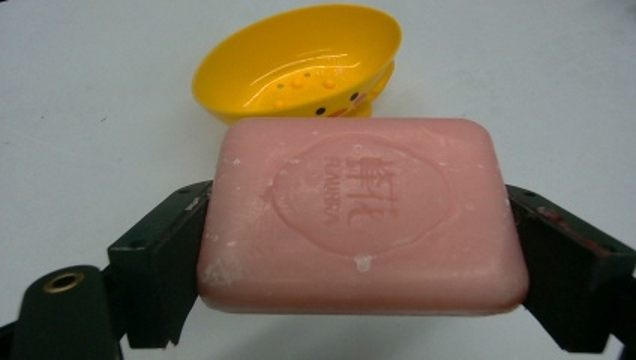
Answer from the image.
The camera is separated from the dish at pixel (299,63) by 8.1 inches.
Comparing the spot at pixel (53,161) with the spot at pixel (287,339), the nearer to the camera is the spot at pixel (287,339).
The camera is separated from the spot at pixel (357,135) by 3.4 inches.
The estimated depth of the spot at pixel (491,42) from the camera is 10.9 inches.
Looking through the camera, the spot at pixel (54,105) is about 9.3 inches away.
Looking at the spot at pixel (321,168) and the spot at pixel (236,45), the one further back is the spot at pixel (236,45).
From the spot at pixel (357,135) to the spot at pixel (236,45) it is 5.2 inches.
